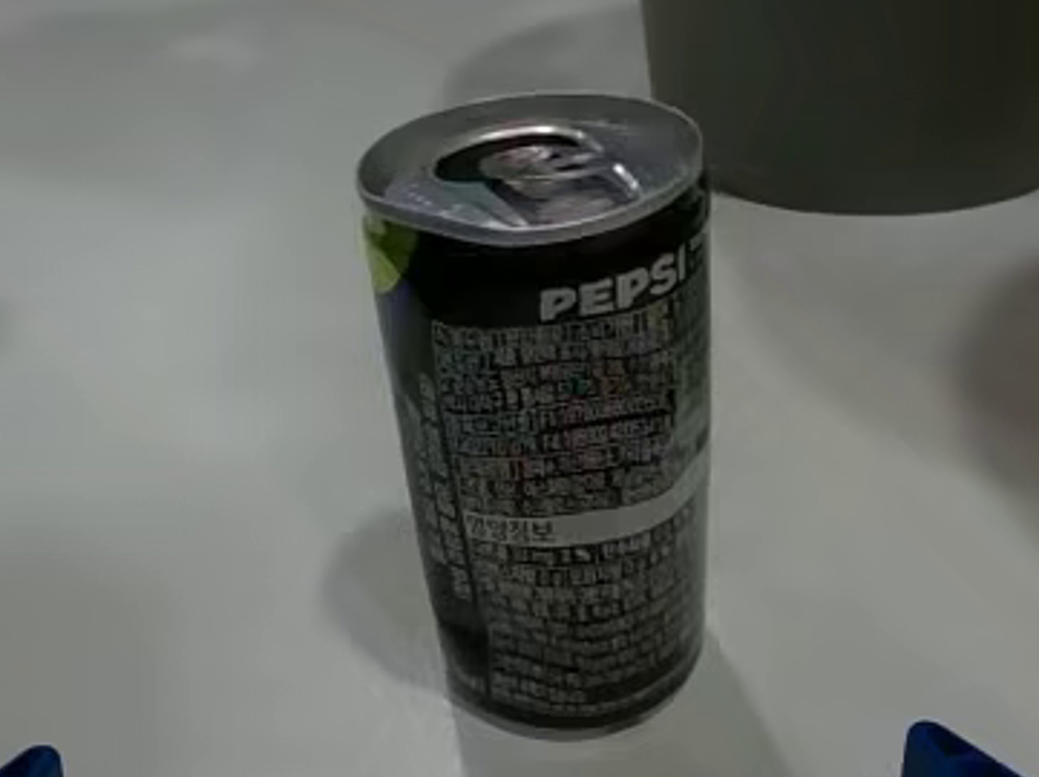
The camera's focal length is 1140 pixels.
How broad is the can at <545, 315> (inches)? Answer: Around 1.9 in
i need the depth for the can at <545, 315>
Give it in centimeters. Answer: Around 15.5 cm
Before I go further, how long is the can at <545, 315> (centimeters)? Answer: Around 11.1 cm
